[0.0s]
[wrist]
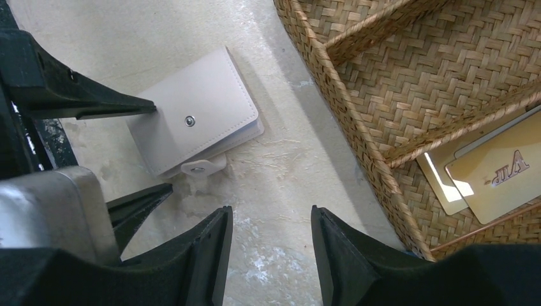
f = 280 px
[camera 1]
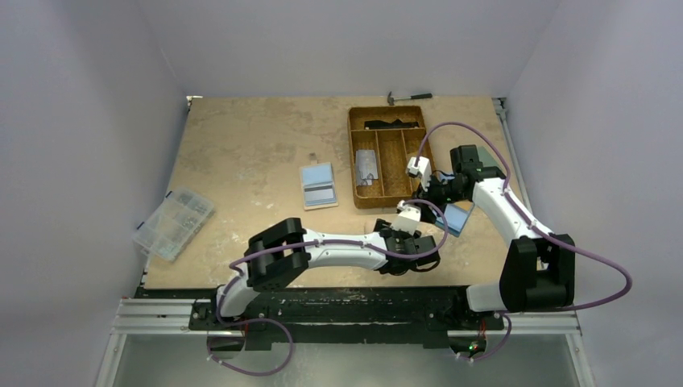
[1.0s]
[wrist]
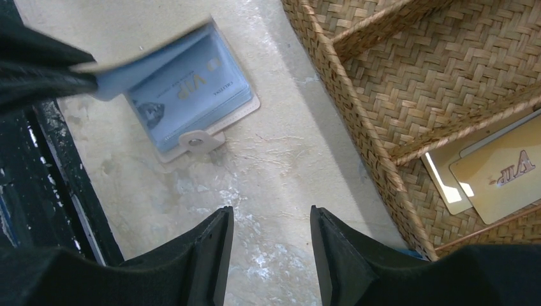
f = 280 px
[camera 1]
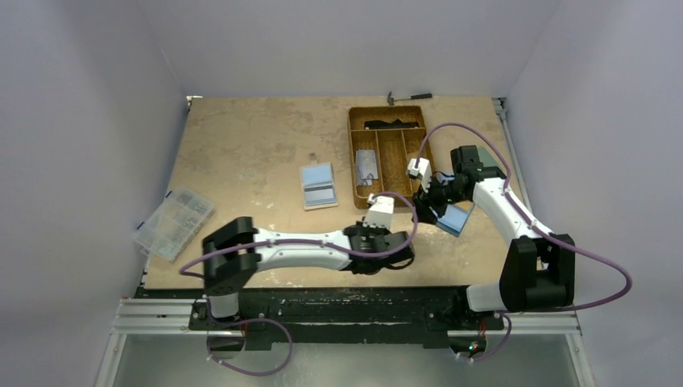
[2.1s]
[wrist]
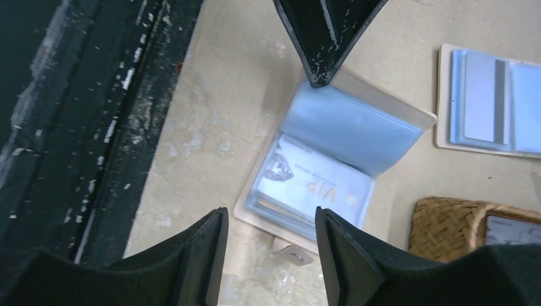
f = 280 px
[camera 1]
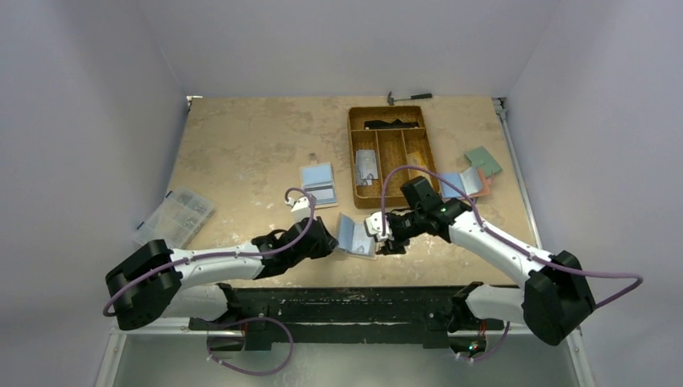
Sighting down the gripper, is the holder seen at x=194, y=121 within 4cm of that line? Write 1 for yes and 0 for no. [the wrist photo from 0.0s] 0
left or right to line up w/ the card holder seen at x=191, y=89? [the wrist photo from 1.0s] Left
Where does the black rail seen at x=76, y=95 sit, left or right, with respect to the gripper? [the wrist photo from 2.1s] Left
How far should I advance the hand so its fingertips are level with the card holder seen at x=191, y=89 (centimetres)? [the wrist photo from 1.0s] 13.1cm
